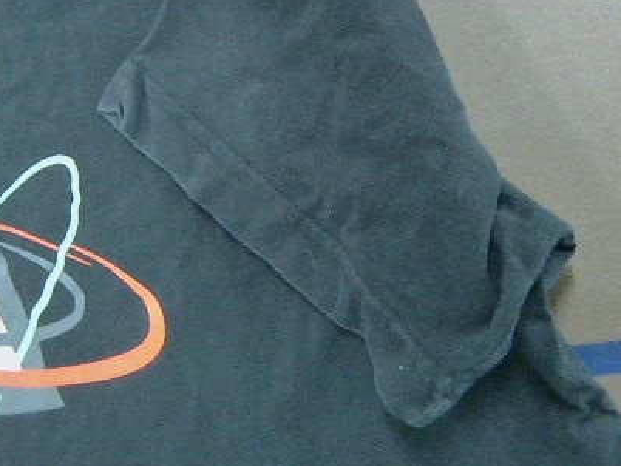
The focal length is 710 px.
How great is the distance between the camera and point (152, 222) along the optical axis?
0.952 ft

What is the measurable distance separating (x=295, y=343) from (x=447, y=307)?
0.065m

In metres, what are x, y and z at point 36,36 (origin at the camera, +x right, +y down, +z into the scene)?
(-0.123, -0.089, 0.321)

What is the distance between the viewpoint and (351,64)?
0.241 meters

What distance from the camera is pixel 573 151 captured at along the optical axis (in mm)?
231

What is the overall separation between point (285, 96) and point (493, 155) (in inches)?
3.07

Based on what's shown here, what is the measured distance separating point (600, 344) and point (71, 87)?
235 millimetres

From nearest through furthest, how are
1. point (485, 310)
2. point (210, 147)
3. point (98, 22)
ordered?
point (485, 310), point (210, 147), point (98, 22)

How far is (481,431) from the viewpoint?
230 mm

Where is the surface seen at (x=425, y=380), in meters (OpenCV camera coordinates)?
(0.035, 0.045, 0.222)

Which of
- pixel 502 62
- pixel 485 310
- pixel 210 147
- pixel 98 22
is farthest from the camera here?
pixel 98 22

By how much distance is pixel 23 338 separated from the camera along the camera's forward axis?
31.0 cm

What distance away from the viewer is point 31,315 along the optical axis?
310 millimetres

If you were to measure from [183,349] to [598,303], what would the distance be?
0.496 ft

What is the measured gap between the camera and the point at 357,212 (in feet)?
0.784

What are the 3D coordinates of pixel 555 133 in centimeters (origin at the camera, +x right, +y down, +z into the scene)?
(8.2, -3.3, 23.3)

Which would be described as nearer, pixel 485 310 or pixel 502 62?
pixel 485 310

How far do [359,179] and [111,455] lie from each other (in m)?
0.147

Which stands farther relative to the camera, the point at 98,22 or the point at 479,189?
the point at 98,22

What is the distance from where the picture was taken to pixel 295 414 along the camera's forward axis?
25.8cm

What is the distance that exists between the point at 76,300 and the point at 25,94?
0.097m

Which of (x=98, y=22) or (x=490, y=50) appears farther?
(x=98, y=22)

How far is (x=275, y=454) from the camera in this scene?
26.0 cm
